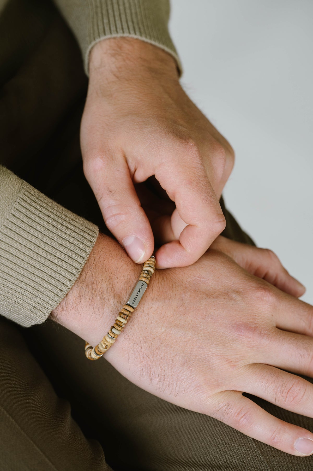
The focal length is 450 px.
Find the real distance, not the image one, between the beaded bracelet at (123, 312) and the spot at pixel (116, 67). I need it in millimeters.
178 mm
Is the beaded bracelet in excess of 120 mm from the lens? Write 1 for yes and 0 for no.
1
The spot at pixel (170, 356) to the spot at pixel (110, 386), how far, in millimeters?
50 mm
